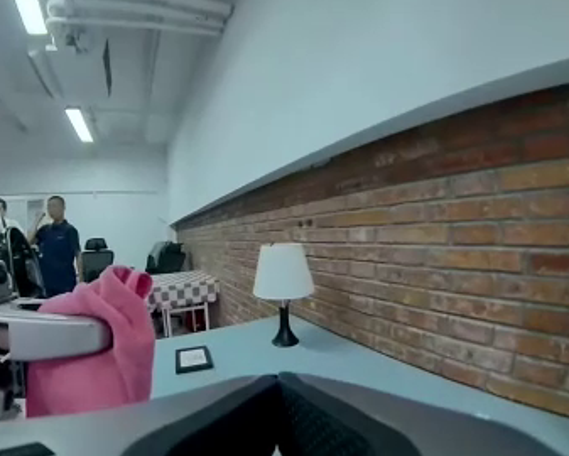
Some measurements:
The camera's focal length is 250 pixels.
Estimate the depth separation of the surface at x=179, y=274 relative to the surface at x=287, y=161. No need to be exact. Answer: 64 in farther.
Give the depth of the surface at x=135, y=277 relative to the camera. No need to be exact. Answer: I'd say 7 in.
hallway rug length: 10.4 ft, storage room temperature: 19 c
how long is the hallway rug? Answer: 10.4 ft
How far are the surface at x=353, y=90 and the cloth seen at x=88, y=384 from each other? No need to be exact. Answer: Best guess: 30 in.
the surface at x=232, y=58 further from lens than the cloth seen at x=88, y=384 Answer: Yes.
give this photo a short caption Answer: a table lamp by a brick wall, with a pink cloth hanging nearby.
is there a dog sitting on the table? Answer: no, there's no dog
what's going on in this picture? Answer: a robot's gripper is over a pale blue table with a white-shaded lamp and a small dark frame, while a gray robotic-looking arm holds a pink cloth and people stand in the background.
